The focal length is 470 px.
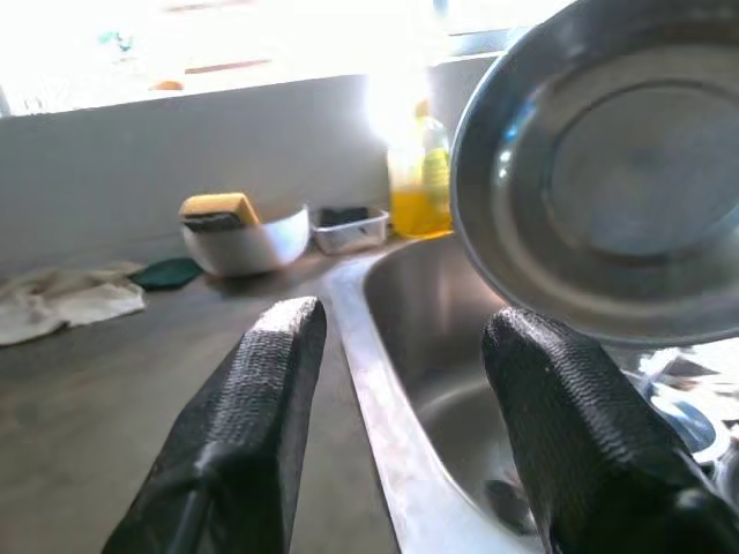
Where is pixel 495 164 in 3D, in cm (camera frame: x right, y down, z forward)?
(6.7, -6.3, 26.2)

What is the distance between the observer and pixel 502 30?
2.160 ft

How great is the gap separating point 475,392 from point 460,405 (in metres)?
0.024

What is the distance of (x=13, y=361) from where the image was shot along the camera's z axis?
387 millimetres

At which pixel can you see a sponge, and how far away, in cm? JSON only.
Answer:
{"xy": [223, 206], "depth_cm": 46.4}

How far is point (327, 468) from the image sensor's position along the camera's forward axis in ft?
0.709

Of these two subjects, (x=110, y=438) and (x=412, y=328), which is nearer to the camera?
(x=110, y=438)

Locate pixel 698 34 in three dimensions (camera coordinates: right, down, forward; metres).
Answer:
(0.150, -0.113, 0.218)

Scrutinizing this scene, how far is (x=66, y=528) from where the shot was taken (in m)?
0.204

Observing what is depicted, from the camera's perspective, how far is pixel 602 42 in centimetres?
23.6

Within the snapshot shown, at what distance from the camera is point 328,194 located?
0.606 m

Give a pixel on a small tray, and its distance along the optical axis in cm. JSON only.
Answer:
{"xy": [352, 225], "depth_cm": 53.3}

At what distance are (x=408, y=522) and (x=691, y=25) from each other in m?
0.252

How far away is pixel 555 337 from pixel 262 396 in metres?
0.050

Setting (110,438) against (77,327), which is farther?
(77,327)

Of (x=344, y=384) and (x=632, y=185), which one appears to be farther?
(x=344, y=384)

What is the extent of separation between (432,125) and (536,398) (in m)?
0.515

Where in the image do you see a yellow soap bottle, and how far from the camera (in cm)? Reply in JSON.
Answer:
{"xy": [422, 178], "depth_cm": 54.9}

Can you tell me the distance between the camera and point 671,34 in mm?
224

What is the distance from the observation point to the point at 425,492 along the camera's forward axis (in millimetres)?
193
